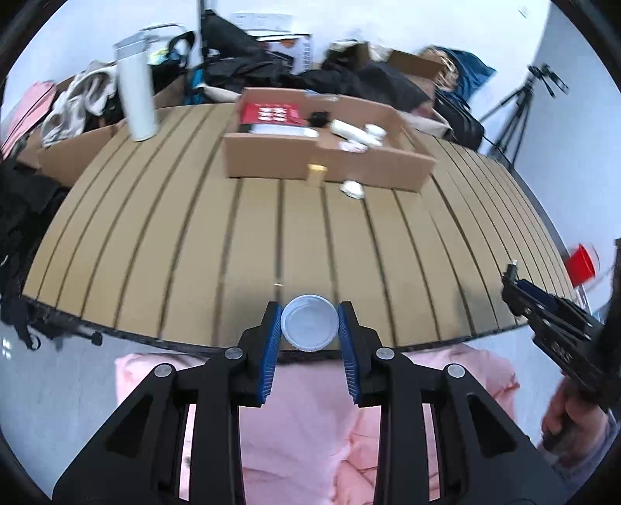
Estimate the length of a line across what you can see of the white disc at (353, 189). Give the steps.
Real span ≈ 3.5 cm
Edge pixels: (341, 184), (364, 194)
Span in pixels = √((364 − 341)² + (194 − 184)²) = 25 px
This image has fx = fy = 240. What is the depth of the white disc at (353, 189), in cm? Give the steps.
Depth = focal length × real span / span in pixels = 240 × 3.5 / 25 = 33.6 cm
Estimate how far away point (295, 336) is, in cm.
11.2
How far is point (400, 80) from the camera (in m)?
0.45
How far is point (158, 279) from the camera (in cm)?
21.6
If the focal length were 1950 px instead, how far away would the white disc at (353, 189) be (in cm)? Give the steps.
Depth = focal length × real span / span in pixels = 1950 × 3.5 / 25 = 273.0 cm
